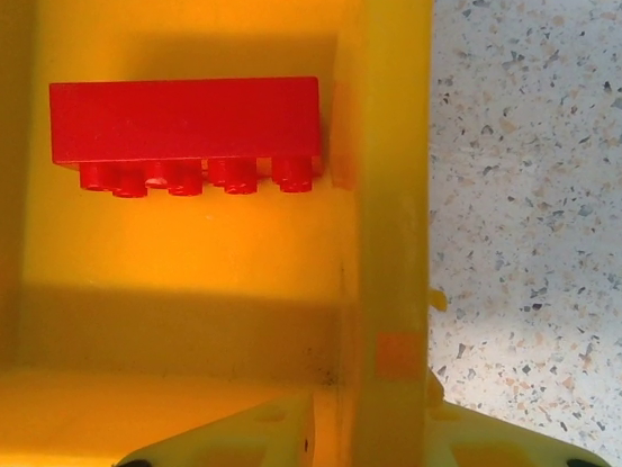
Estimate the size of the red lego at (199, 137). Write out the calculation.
True size ≈ 6.6 cm
Edges: (52, 141), (319, 134)
Size in the image = √((319 - 52)² + (141 - 134)²) = 267 px
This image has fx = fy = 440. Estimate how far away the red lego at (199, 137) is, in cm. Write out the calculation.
Distance = focal length × true size / size in the image = 440 × 6.6 / 267 = 10.9 cm
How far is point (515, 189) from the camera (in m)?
0.139
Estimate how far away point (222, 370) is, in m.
0.137
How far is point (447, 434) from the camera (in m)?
0.070
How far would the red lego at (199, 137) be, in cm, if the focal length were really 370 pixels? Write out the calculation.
Distance = focal length × true size / size in the image = 370 × 6.6 / 267 = 9.1 cm
